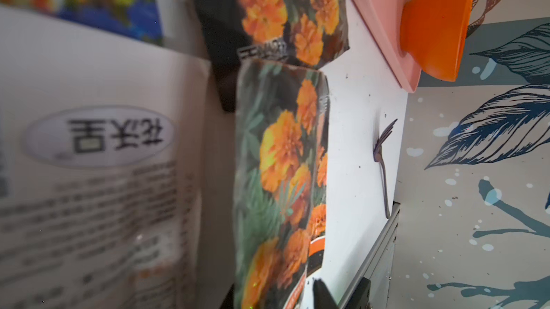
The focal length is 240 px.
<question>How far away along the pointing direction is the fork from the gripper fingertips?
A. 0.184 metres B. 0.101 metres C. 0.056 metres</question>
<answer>A.</answer>
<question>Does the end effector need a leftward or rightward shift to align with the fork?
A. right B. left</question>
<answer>A.</answer>
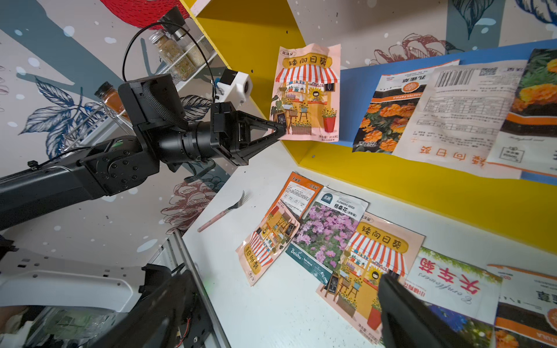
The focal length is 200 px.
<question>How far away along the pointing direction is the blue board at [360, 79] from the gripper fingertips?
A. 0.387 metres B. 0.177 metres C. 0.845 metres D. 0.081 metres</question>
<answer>A.</answer>
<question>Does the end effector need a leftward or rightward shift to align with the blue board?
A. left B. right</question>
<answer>B.</answer>
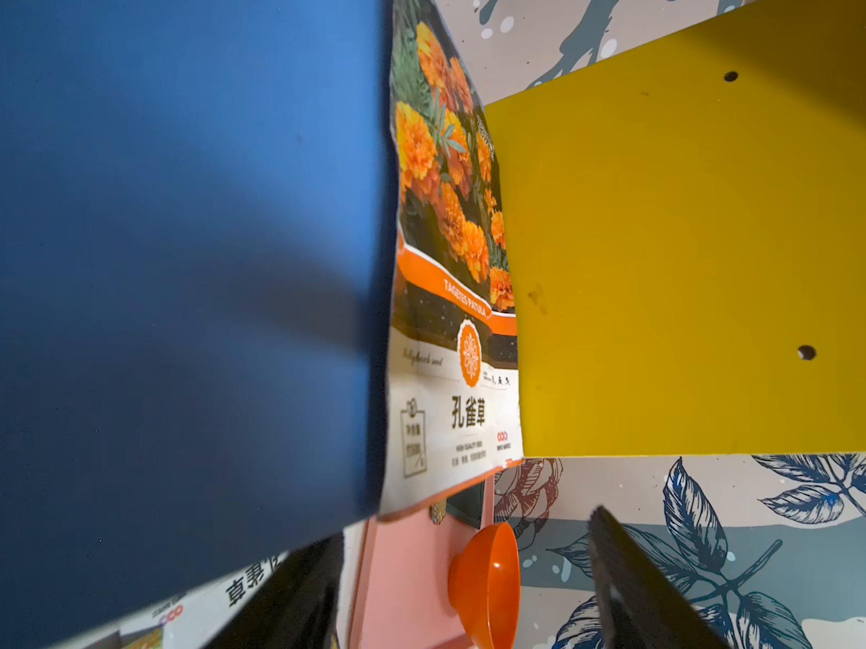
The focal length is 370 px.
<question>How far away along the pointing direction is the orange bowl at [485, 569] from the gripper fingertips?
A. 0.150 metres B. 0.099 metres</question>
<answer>A.</answer>
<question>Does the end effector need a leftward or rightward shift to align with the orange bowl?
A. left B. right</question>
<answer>B.</answer>
